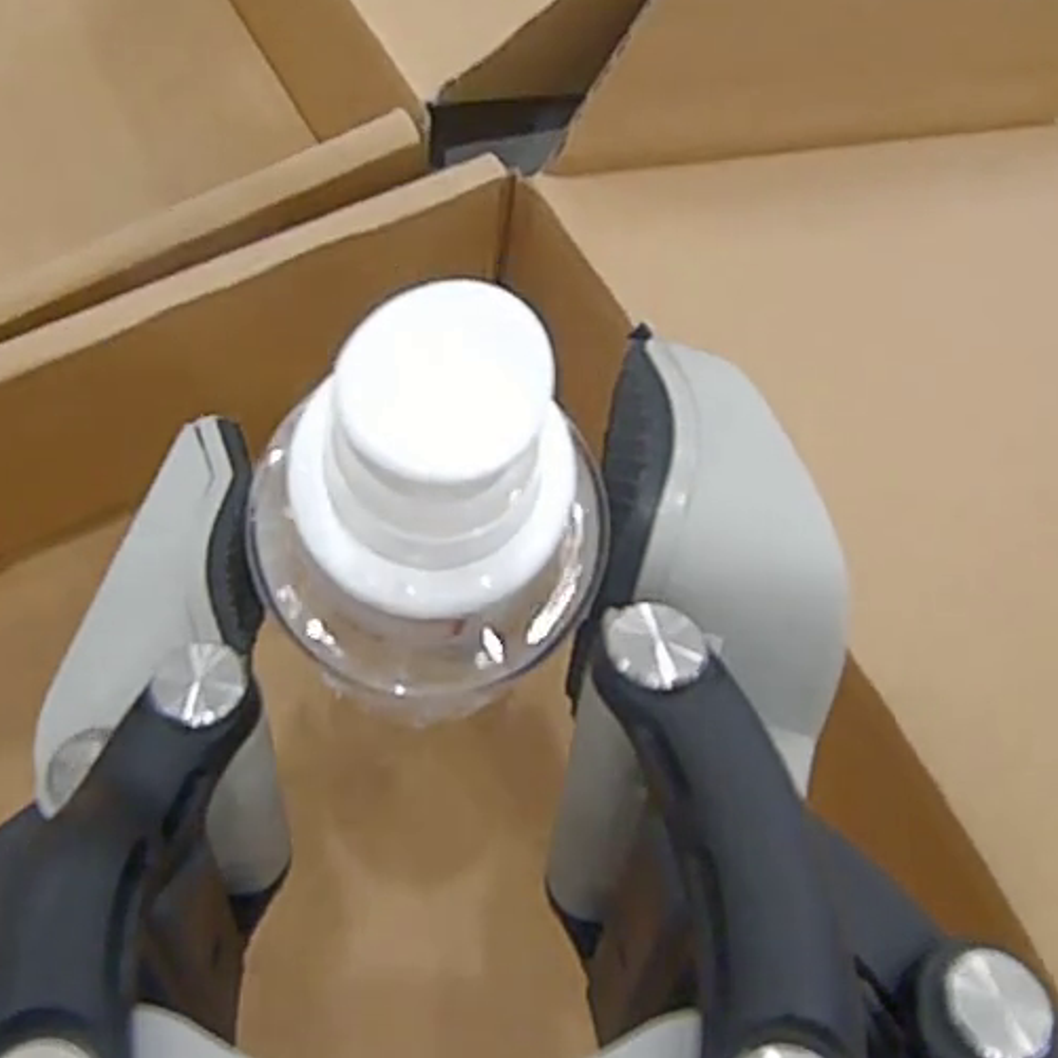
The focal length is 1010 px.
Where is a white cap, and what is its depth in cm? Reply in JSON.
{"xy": [436, 478], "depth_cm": 8.6}
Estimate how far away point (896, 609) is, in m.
0.173
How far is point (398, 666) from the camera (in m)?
0.103
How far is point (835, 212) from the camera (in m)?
0.235
